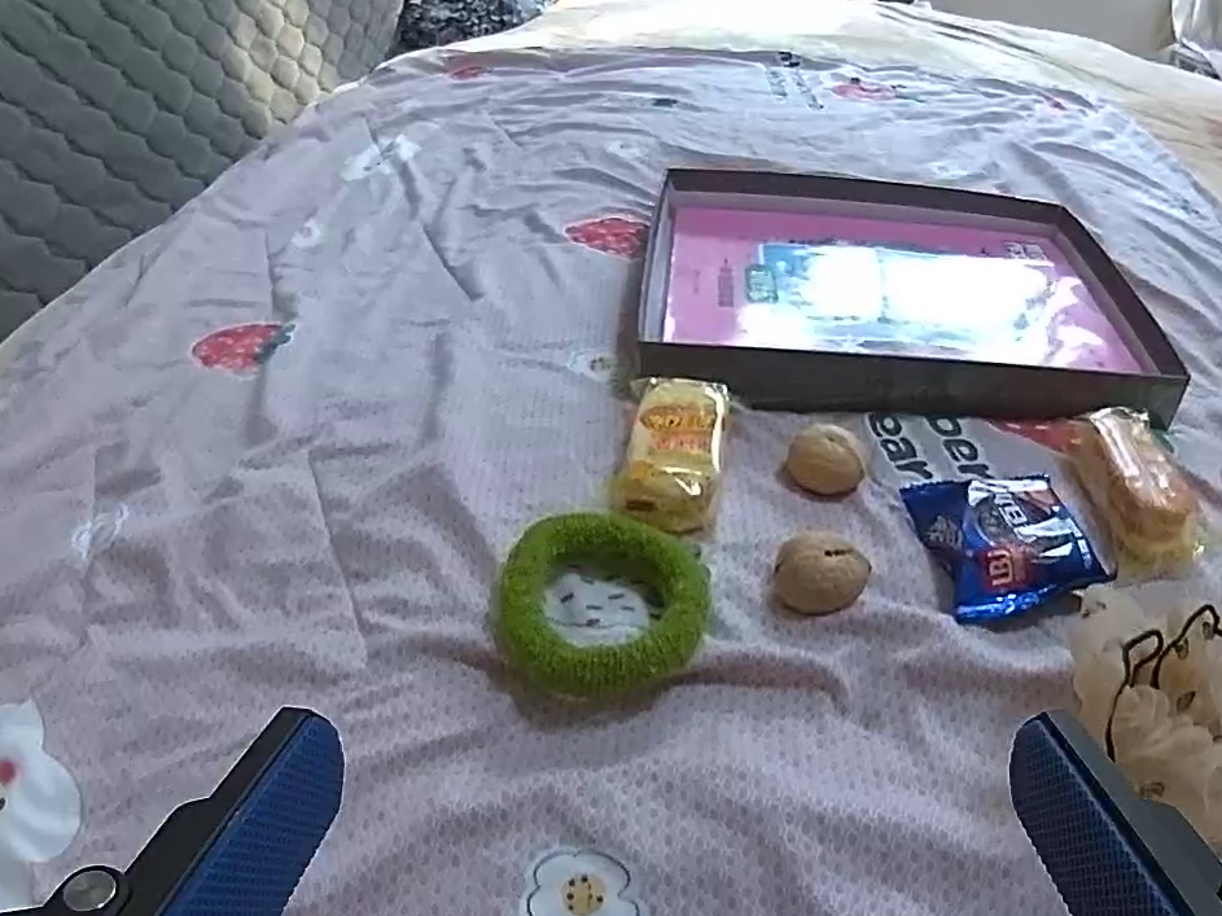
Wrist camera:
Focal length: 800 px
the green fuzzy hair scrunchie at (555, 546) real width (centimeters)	7
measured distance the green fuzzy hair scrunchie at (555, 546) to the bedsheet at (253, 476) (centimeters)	16
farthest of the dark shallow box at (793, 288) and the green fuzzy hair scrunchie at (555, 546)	dark shallow box
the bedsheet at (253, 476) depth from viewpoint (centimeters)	33
